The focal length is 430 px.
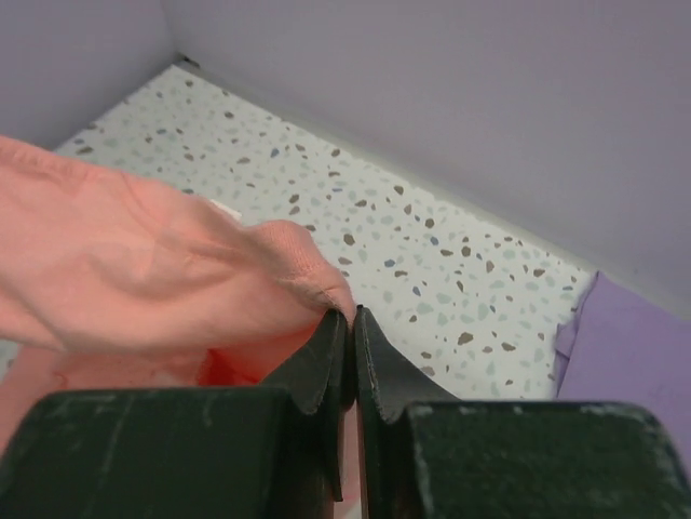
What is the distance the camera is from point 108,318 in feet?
0.539

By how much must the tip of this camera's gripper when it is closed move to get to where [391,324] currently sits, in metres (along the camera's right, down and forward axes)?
(0.052, 0.061, 0.425)

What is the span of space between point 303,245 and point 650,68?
0.468m

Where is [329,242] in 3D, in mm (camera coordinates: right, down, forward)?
(-36, -35, 632)

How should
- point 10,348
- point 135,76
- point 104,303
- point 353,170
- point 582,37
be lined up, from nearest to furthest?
point 104,303 → point 582,37 → point 10,348 → point 353,170 → point 135,76

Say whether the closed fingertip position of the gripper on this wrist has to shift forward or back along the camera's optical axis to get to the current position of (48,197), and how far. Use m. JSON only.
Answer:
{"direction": "forward", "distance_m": 0.028}

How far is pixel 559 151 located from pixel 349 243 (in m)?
0.310

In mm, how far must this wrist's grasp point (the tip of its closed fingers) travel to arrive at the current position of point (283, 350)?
31

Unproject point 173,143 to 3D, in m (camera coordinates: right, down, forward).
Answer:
(-0.304, -0.206, 0.709)

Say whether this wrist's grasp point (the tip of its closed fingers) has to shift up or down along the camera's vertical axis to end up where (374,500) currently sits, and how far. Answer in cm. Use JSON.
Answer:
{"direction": "down", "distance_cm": 2.1}

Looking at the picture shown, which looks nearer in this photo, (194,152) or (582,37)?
(582,37)

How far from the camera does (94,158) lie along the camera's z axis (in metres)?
0.682

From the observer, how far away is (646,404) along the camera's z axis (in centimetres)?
52.0

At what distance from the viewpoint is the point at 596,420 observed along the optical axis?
0.032m

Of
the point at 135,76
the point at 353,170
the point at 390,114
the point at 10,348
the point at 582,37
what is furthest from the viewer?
the point at 135,76

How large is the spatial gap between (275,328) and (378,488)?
0.093 m

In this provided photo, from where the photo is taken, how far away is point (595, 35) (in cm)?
42.9

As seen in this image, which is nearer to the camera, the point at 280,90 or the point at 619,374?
the point at 619,374

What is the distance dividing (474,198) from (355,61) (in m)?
0.276

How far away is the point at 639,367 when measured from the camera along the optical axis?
54.4 centimetres

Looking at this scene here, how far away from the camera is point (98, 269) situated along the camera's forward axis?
0.166 meters

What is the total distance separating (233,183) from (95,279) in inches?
21.01

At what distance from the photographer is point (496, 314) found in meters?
0.593

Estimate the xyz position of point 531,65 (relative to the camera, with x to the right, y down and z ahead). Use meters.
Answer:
(0.204, -0.231, 0.484)

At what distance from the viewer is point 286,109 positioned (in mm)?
759

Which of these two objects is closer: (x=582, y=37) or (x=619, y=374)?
(x=582, y=37)
